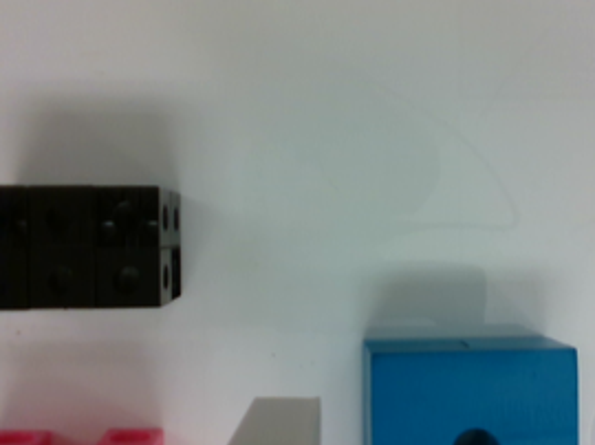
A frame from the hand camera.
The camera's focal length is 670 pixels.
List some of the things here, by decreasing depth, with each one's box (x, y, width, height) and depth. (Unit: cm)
- black plastic block: [170, 192, 11, 55]; 23.4 cm
- black plastic block: [97, 187, 75, 62]; 21.0 cm
- black plastic block: [97, 249, 77, 59]; 21.0 cm
- black plastic block: [29, 187, 66, 62]; 20.7 cm
- black plastic block: [29, 247, 66, 61]; 20.7 cm
- black plastic block: [0, 187, 29, 62]; 20.6 cm
- black plastic block: [0, 249, 29, 59]; 20.6 cm

